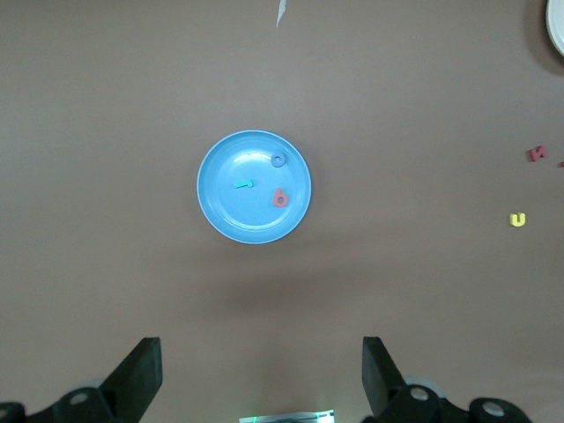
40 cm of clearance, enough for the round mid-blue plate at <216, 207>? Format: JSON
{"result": true}
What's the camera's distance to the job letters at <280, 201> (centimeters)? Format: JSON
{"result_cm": 61.4}
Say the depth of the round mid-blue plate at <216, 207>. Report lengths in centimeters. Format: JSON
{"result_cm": 61.1}
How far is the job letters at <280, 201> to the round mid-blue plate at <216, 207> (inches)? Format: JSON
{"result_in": 4.5}
